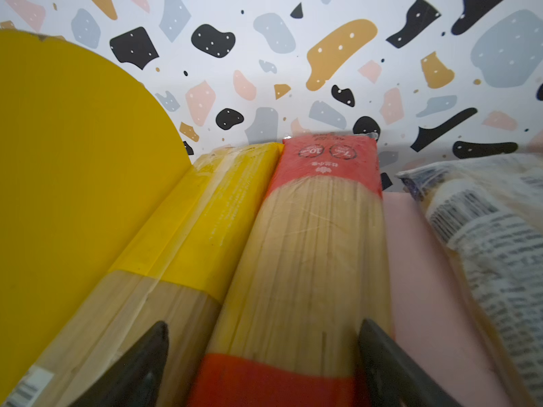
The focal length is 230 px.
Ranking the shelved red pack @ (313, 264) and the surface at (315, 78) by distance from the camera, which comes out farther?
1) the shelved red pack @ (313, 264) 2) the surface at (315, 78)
2) the surface at (315, 78)

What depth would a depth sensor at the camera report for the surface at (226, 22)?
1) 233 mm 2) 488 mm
1) 233 mm

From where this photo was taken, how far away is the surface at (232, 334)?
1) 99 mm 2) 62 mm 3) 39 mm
1) 99 mm

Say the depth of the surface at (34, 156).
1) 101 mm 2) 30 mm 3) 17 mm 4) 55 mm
1) 101 mm

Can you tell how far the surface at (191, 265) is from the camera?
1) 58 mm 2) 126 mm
2) 126 mm

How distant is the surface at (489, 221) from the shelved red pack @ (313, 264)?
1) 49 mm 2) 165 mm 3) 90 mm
3) 90 mm

